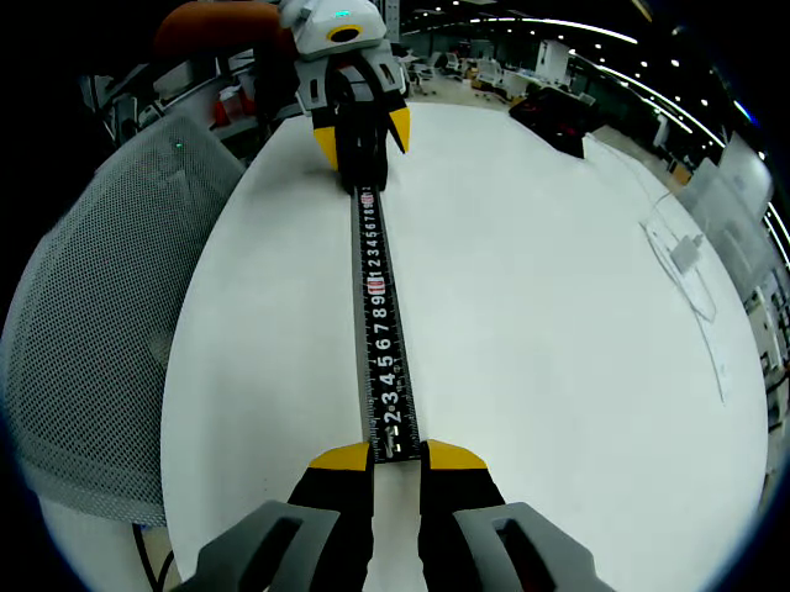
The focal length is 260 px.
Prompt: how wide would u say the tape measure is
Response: approximately 2.6 cm

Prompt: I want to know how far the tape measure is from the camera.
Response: approximately 12.9 cm

